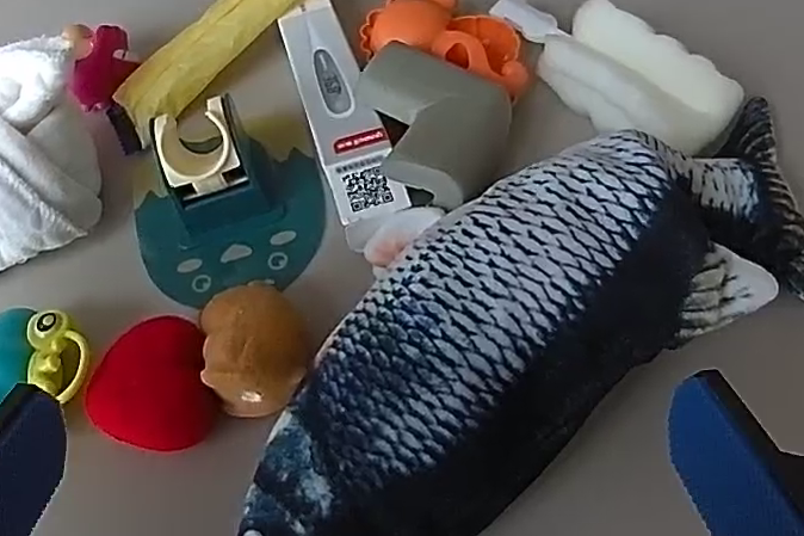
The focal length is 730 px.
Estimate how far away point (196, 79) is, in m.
0.330
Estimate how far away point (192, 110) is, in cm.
34.2
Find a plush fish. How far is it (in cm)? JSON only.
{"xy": [455, 381], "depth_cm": 18.6}
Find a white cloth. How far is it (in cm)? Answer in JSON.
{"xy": [17, 192], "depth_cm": 26.9}
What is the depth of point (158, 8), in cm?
40.8
